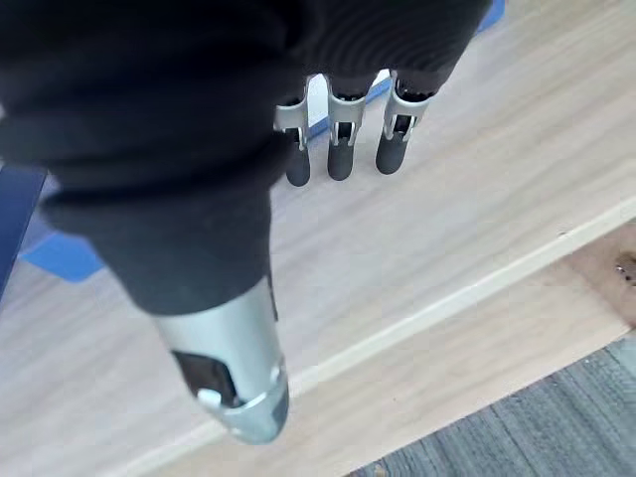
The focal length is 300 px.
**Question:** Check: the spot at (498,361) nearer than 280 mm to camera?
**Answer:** no

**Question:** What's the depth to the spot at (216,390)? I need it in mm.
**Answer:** The camera is 66 mm from the spot at (216,390).

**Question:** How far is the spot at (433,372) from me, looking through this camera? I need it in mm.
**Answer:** Close to 433 mm.

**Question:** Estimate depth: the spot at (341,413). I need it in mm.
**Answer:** The depth is 449 mm.

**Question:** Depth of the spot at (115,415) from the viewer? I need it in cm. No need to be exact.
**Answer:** Close to 13 cm.

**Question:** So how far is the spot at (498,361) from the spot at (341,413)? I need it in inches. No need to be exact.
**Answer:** 9 in

